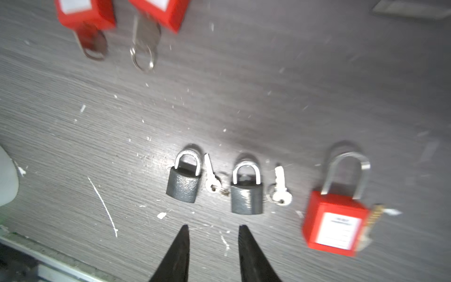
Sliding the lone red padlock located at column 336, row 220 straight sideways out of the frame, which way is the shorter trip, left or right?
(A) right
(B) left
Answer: (A)
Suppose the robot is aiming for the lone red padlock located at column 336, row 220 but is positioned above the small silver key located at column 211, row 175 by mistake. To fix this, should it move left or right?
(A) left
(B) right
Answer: (B)
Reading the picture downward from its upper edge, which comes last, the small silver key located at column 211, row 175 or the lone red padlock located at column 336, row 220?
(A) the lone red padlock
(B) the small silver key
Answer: (A)
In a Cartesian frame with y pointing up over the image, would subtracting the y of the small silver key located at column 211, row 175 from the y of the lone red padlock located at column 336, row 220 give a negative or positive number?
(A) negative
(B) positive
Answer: (A)
